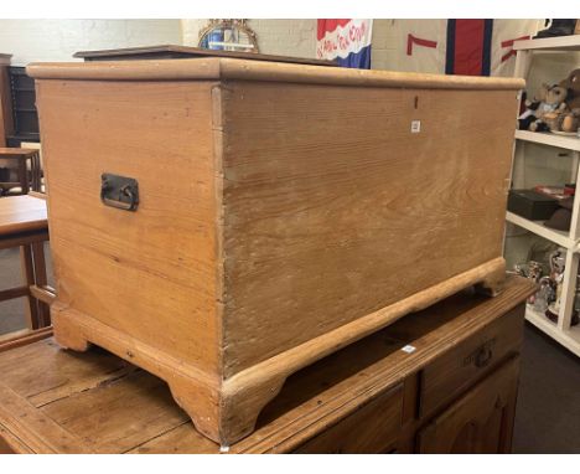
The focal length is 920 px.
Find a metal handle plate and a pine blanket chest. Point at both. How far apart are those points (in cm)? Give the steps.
Metal handle plate: at (119, 191), depth: about 189.5 cm
Pine blanket chest: at (262, 211), depth: about 178.8 cm
Offset across the image: about 30.1 cm
Depth offset = 189.5 - 178.8 = 10.7 cm
Total distance = sqrt(offset across the image^2 + depth offset^2) = sqrt(30.1^2 + 10.7^2) = 31.9 cm
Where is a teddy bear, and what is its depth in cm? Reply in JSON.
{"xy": [543, 108], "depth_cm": 458.9}
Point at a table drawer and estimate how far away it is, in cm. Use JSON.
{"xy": [470, 361], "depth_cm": 243.4}
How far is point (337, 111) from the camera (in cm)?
189.1
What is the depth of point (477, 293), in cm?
255.8
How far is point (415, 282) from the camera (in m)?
2.241
